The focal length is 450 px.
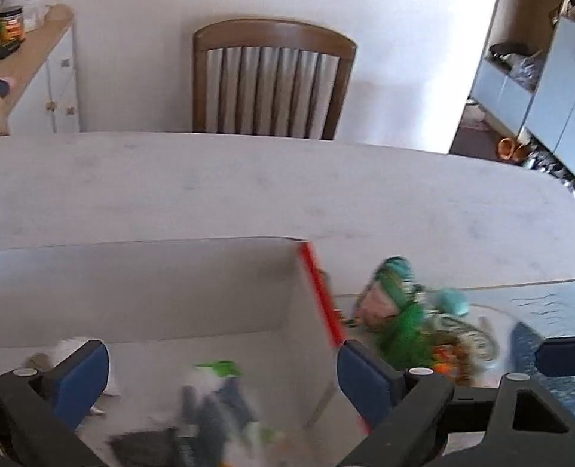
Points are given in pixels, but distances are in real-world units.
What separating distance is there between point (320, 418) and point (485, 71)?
3.175 meters

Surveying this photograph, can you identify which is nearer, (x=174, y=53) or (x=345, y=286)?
(x=345, y=286)

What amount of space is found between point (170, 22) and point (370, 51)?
596 mm

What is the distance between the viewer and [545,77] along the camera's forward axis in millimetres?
2295

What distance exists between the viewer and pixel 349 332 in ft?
1.312

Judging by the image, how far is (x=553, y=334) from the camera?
447 mm

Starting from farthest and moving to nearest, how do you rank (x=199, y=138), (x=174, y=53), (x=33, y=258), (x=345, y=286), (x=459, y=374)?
1. (x=174, y=53)
2. (x=199, y=138)
3. (x=345, y=286)
4. (x=459, y=374)
5. (x=33, y=258)

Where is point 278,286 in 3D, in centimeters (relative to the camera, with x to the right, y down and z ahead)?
(-0.6, 4.2, 34.9)

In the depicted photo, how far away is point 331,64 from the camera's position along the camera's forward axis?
119.6cm

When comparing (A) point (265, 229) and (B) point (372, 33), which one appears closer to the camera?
(A) point (265, 229)

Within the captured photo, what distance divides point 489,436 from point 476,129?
10.104ft

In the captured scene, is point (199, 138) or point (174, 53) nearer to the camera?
point (199, 138)

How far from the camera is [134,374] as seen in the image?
0.329 m

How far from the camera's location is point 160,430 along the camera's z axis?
0.271m

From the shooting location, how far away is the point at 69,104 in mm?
1027

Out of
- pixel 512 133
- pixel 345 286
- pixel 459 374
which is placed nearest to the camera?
pixel 459 374

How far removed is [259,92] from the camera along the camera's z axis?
1218 millimetres

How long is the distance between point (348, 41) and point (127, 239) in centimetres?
92.0

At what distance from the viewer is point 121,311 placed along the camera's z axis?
12.81 inches

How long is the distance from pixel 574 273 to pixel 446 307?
0.273m

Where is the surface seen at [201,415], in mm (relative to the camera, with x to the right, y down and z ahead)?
(-55, 123, 279)

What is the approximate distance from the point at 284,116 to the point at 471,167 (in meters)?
0.700

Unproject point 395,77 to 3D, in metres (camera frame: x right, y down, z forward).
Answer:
(0.359, -0.497, 1.350)
